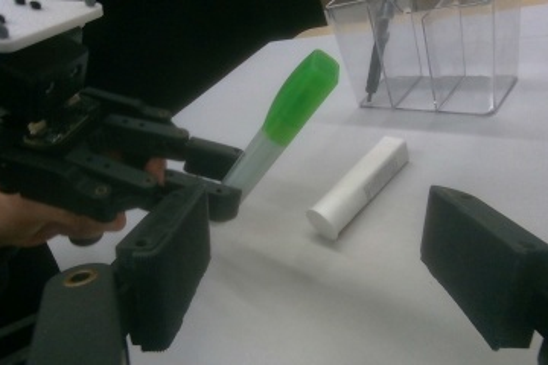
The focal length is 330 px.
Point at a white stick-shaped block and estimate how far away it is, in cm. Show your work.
Pixel: (360, 186)
Opposite edges: (316, 231), (405, 141)
Apparent size = √((405 - 316)² + (231 - 141)²) = 127 px
True size ≈ 9.2 cm
Depth = focal length × true size / apparent size = 330 × 9.2 / 127 = 23.9 cm
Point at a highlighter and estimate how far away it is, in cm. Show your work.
Pixel: (291, 107)
Opposite edges: (268, 111), (296, 133)
Apparent size = √((296 - 268)² + (133 - 111)²) = 36 px
True size ≈ 1.6 cm
Depth = focal length × true size / apparent size = 330 × 1.6 / 36 = 14.7 cm
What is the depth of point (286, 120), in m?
0.145
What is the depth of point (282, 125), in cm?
14.8
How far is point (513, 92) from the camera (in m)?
0.262
